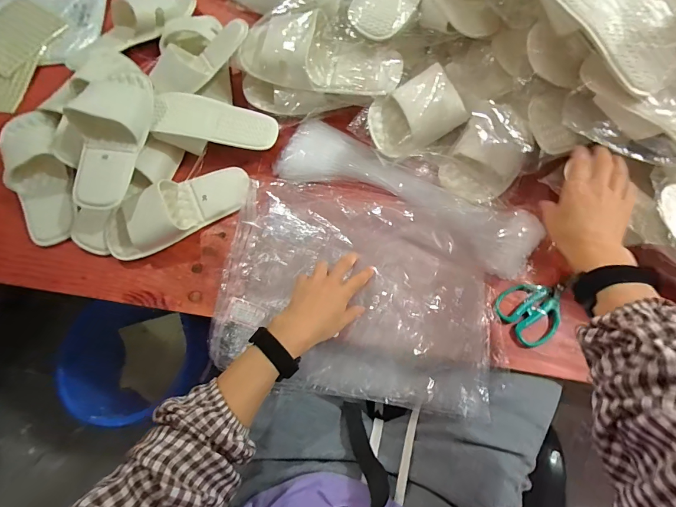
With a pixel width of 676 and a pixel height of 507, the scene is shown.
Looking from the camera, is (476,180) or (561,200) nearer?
(561,200)

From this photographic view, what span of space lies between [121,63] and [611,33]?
0.770 m

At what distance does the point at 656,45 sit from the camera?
41.7 centimetres

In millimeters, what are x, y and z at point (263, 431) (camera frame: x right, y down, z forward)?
(-94, 226, 443)

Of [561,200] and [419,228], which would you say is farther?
[419,228]

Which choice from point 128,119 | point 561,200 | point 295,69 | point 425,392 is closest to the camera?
point 561,200

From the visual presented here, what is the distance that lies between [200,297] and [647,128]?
2.114 ft

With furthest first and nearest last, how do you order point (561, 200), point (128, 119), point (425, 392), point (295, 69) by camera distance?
point (295, 69) > point (128, 119) > point (425, 392) > point (561, 200)

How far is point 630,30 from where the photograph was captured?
420 mm

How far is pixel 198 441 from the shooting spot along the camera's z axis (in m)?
0.317

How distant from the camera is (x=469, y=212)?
0.534 m

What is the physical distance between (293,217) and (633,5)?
0.502m

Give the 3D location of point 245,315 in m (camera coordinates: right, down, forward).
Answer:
(-0.134, 0.090, 0.507)

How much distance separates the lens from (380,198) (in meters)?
0.554

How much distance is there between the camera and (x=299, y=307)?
1.451 feet

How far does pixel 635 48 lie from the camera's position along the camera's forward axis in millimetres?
418

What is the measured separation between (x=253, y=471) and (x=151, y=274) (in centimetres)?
32.8

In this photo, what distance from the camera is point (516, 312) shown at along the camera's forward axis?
0.507 m

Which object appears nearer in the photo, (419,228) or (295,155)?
(419,228)

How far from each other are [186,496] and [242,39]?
651mm

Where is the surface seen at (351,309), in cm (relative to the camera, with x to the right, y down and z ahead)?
(1.8, 7.8, 48.5)

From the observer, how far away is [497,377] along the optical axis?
0.485 metres

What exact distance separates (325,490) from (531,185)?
521 millimetres
